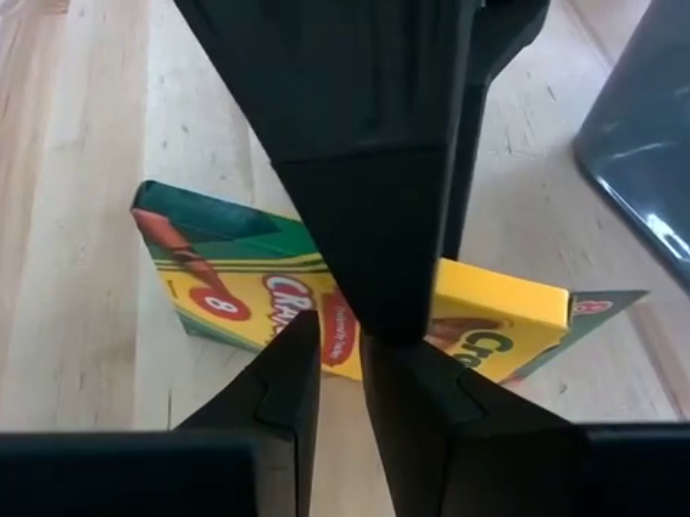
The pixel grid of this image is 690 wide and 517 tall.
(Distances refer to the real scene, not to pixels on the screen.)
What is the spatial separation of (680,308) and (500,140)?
0.096 metres

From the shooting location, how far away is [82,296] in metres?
0.163

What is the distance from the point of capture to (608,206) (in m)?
0.205

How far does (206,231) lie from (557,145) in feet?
0.584

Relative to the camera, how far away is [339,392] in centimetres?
15.4

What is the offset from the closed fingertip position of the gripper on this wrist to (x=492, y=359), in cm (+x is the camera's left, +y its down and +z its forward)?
(-3.3, 0.6, 0.3)

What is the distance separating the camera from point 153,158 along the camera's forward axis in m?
0.195

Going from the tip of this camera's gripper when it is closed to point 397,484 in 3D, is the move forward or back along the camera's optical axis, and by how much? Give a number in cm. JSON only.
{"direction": "back", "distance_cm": 1.9}

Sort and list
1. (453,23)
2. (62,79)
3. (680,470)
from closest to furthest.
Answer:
(680,470)
(453,23)
(62,79)

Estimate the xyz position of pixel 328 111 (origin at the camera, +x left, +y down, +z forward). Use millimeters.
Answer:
(3, -22, 71)

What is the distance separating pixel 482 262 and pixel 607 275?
48 mm

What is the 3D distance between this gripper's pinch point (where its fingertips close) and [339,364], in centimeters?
3.6

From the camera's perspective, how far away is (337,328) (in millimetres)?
122

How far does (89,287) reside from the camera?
0.165m

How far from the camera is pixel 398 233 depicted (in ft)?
0.252

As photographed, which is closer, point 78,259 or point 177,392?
point 177,392

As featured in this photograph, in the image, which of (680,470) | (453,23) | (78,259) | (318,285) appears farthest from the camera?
(78,259)

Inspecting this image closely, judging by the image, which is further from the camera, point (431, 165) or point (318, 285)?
point (318, 285)

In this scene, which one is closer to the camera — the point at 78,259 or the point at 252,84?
the point at 252,84

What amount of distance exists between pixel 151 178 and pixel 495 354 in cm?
15.0

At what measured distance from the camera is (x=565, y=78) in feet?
0.795

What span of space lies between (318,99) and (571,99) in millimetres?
206

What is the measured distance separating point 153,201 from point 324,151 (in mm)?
48

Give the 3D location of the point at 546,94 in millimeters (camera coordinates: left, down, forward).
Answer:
(-97, -80, 235)

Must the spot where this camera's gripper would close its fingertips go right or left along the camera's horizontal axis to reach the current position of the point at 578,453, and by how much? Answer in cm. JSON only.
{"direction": "right", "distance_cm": 1.9}

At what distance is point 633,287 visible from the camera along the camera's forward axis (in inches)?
7.34

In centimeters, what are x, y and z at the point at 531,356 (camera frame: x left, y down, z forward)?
(-4.1, 2.2, 10.8)
